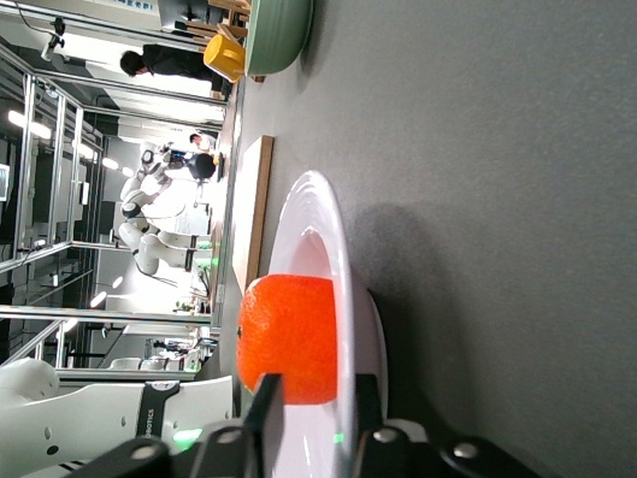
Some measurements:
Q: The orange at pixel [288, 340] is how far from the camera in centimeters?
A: Roughly 19.0 cm.
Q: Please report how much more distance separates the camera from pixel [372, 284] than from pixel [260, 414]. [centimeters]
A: Roughly 9.9 cm farther from the camera.
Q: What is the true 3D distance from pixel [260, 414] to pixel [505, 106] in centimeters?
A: Just about 12.0 cm.
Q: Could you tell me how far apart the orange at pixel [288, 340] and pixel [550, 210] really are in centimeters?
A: roughly 11.3 cm
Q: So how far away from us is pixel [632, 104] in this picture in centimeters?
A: Estimated at 9.9 cm.
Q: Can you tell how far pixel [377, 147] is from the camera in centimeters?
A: Looks like 25.0 cm.
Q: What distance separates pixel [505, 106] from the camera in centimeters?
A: It's 14.3 cm away.
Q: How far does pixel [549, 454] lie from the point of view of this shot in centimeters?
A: Roughly 11.0 cm from the viewpoint.
